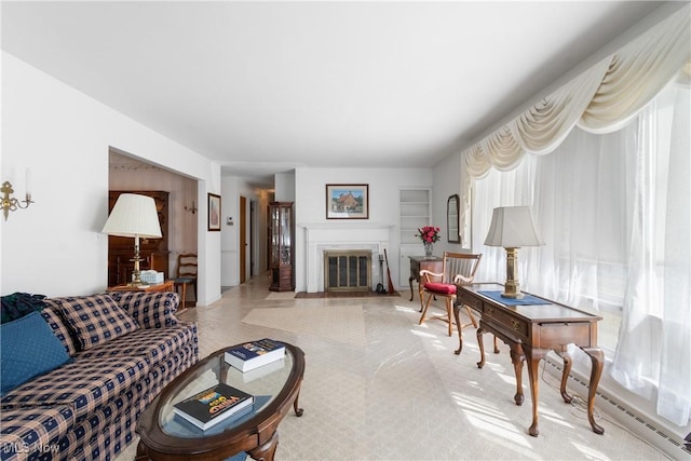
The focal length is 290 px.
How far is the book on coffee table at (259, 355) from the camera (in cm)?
173.6
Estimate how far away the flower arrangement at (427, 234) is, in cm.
469.9
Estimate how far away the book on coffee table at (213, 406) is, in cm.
125.5
